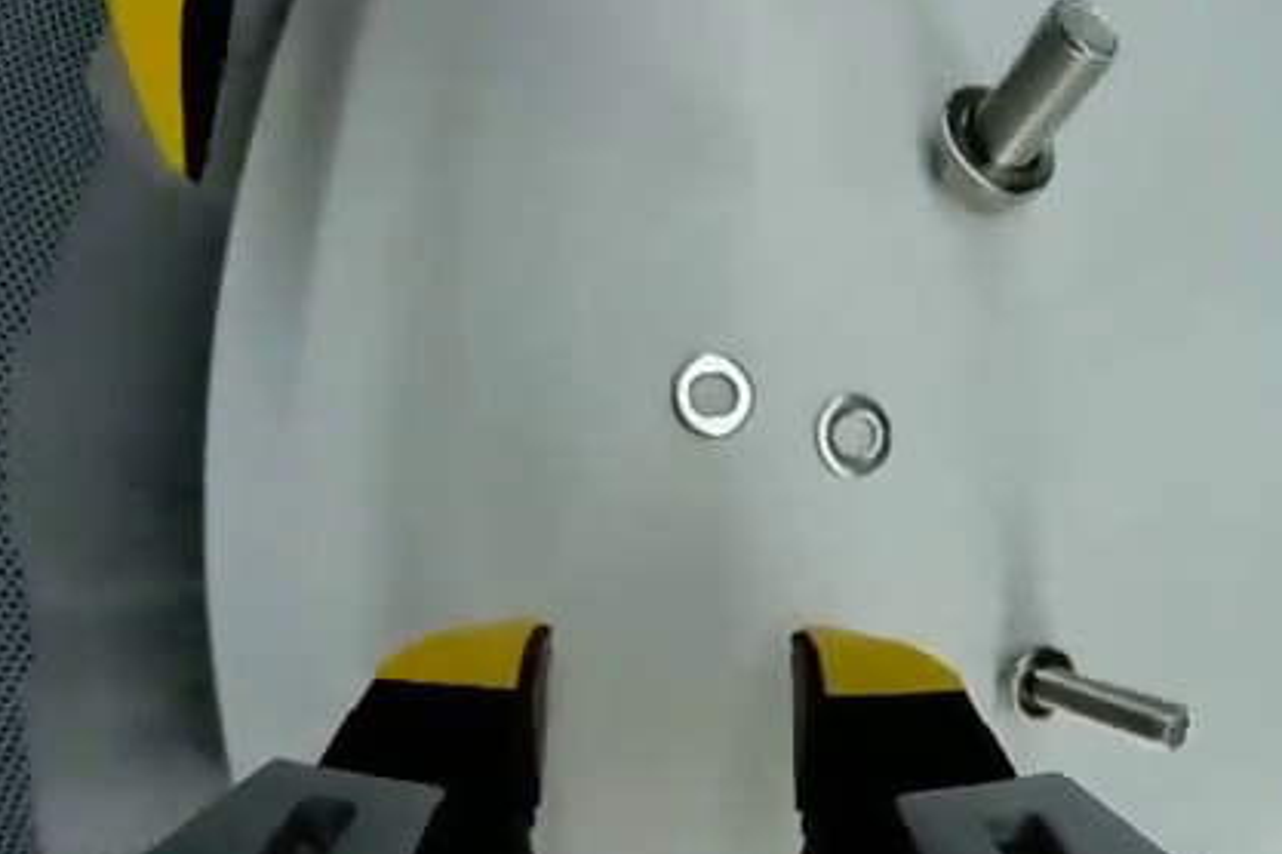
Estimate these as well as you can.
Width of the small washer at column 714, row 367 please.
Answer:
2 cm
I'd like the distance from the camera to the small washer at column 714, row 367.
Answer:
16 cm
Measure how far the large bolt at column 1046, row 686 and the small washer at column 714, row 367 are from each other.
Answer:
12 cm
